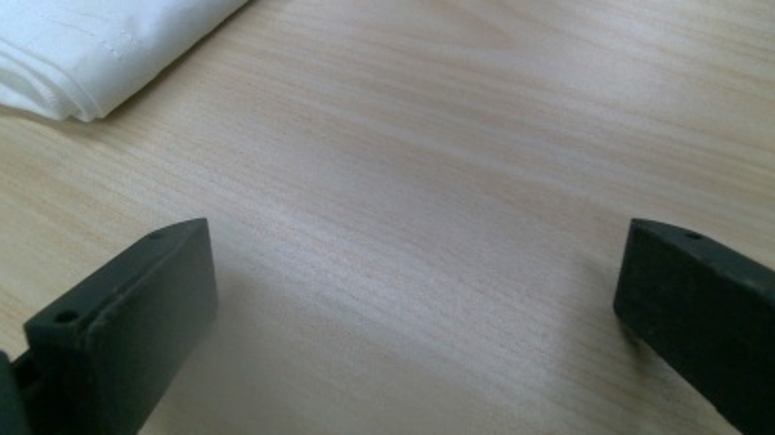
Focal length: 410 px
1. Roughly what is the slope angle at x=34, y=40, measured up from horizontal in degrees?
4
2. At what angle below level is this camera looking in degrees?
65
